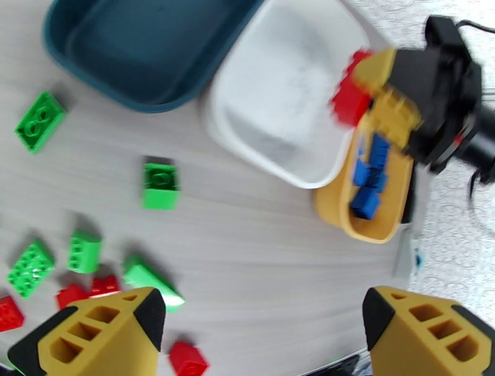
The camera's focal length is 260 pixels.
Distance from the jaw tips to the blue brick located at (365, 204) along the approach axis? A rough figure will do. Write numbers in words. Answer: two hundred fifty-three millimetres
hmm, the blue brick located at (365, 204)... left of my hand or right? Answer: right
